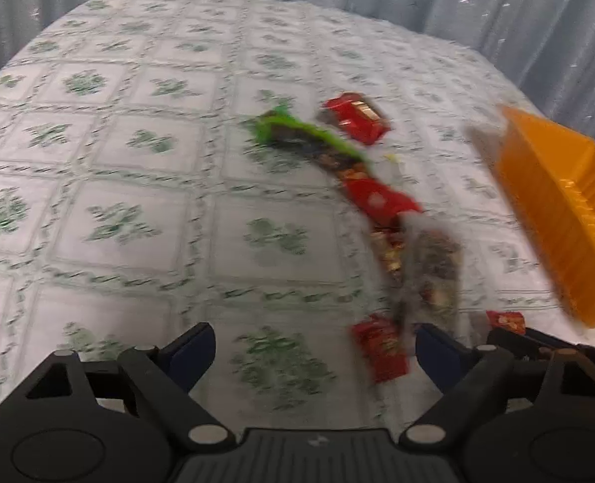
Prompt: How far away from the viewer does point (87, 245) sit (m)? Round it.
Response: 0.20 m.

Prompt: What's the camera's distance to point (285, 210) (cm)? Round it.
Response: 26 cm.

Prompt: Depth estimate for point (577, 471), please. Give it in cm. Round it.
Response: 4 cm.

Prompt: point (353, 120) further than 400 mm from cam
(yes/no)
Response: No.

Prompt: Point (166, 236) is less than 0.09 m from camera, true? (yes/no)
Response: No.

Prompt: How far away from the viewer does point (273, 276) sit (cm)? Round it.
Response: 22 cm.

